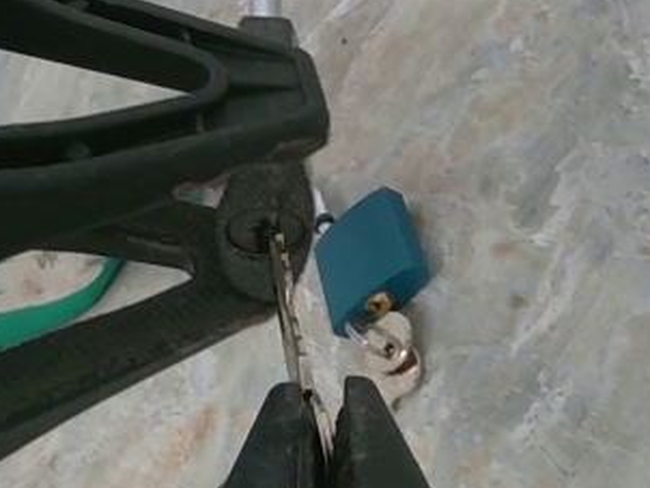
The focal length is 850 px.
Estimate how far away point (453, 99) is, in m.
0.290
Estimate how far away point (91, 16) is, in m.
0.105
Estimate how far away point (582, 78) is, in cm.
25.3
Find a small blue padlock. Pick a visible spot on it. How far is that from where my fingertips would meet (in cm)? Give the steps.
Where the fingertips would meet: at (325, 431), depth ≈ 9.5 cm
Small blue padlock: at (373, 263), depth ≈ 26.0 cm
Ahead = object depth − fingertip depth = 26.0 − 9.5 = 16.5 cm
Right of the fingertips ≈ 1.8 cm
Down from the fingertips ≈ 0.8 cm
Straight-line distance = √(ahead² + right² + down²) = √(16.5² + 1.8² + 0.8²) = 16.6 cm
